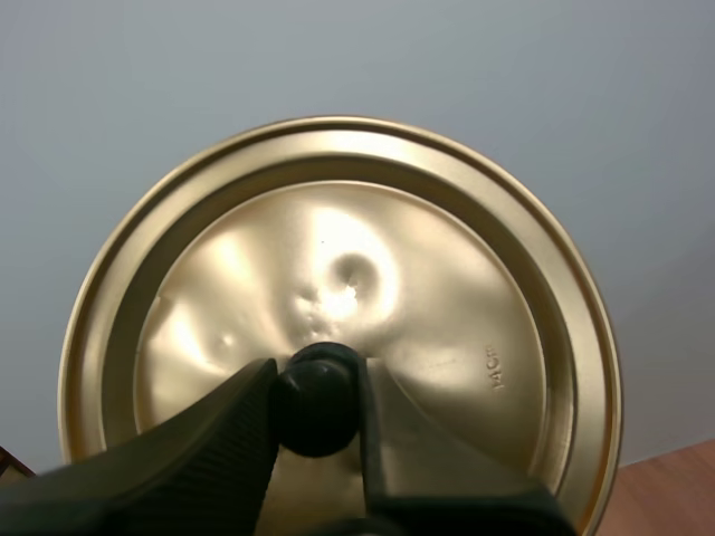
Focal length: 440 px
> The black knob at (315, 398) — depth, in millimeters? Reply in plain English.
The black knob at (315, 398) sits about 115 millimetres away.
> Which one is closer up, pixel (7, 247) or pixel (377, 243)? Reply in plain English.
It looks like pixel (377, 243) is nearer.
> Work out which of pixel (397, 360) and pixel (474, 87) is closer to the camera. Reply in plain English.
Pixel (397, 360), it seems.
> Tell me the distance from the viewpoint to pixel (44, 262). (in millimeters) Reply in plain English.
I'd say 380 millimetres.
